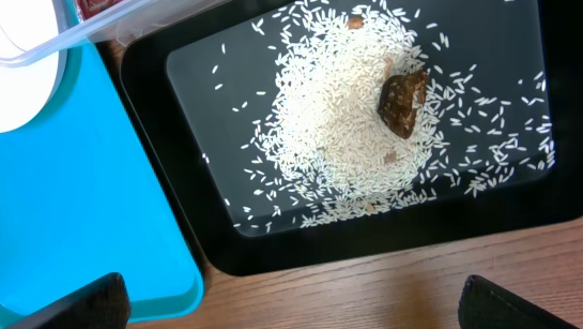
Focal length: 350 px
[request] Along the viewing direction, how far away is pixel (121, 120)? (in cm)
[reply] 28.8 cm
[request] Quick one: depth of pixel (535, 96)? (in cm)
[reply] 22.3 cm
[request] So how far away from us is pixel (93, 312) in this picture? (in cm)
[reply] 7.9 cm
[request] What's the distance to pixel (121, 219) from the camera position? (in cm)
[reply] 32.8 cm
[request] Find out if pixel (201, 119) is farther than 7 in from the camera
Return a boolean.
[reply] True
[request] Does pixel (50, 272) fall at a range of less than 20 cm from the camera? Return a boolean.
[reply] False
